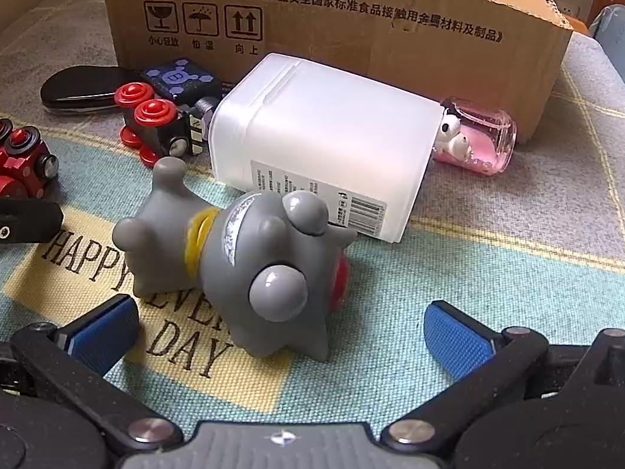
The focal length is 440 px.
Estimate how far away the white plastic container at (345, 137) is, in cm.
16.6
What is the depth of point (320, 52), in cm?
21.5
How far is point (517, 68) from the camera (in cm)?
18.7
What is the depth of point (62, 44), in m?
0.28
